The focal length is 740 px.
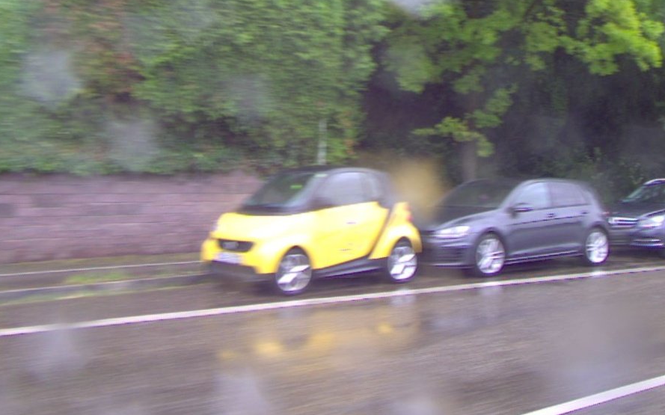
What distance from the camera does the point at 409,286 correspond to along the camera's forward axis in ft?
29.9

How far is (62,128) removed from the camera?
10.9m

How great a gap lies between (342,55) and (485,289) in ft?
21.4

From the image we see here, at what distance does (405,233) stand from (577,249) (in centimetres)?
363

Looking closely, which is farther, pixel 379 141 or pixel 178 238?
pixel 379 141

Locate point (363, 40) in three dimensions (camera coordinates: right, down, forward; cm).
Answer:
(58, -311, 1407)

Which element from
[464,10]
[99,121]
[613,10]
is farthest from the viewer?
[464,10]

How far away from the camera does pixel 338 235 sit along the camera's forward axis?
930 centimetres

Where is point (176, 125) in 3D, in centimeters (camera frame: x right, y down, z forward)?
(-261, -132, 1212)

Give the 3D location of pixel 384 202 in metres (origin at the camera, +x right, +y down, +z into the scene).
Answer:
(0.68, -0.07, 9.78)

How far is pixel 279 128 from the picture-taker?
13.3 m

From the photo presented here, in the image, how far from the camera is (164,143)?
12.0 m

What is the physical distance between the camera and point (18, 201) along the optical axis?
1063 centimetres

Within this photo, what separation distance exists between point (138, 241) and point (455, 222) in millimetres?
5093

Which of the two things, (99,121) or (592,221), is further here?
(592,221)

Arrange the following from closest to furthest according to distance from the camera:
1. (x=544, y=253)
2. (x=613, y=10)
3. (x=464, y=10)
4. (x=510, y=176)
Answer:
1. (x=544, y=253)
2. (x=613, y=10)
3. (x=464, y=10)
4. (x=510, y=176)

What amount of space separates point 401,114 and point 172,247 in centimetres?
1451

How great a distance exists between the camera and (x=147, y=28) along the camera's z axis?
11.0 meters

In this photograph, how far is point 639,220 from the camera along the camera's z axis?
45.6ft

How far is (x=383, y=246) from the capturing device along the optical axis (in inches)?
390

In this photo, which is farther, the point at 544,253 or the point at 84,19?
the point at 544,253

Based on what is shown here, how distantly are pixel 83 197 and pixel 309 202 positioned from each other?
4.25 meters

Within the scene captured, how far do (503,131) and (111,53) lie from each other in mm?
15853
